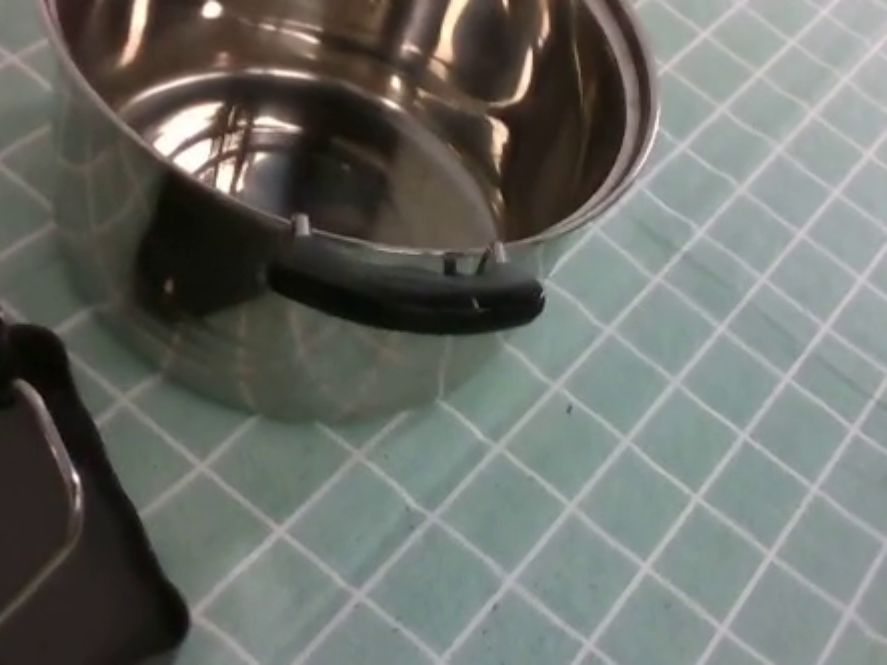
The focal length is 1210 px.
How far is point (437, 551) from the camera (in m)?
0.490
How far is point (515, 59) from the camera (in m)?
0.544
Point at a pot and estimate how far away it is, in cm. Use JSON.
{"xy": [331, 167], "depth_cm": 56.0}
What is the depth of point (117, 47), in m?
0.488
